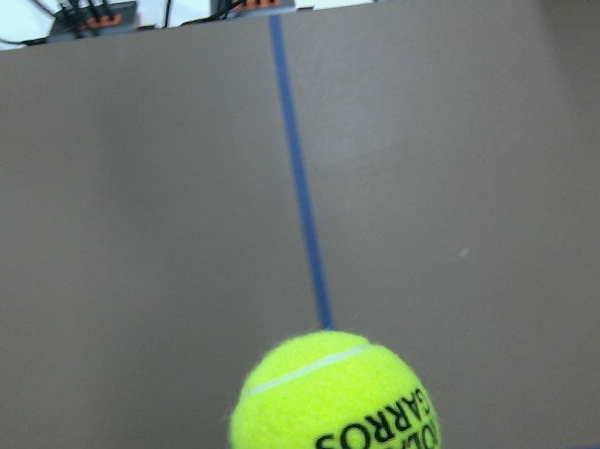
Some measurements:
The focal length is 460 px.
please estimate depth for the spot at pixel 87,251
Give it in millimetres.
368
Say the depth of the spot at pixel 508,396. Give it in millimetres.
342
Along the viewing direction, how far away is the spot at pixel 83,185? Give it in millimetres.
383
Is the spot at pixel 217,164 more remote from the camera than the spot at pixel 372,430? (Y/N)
Y.
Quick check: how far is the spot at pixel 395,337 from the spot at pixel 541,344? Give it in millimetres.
113
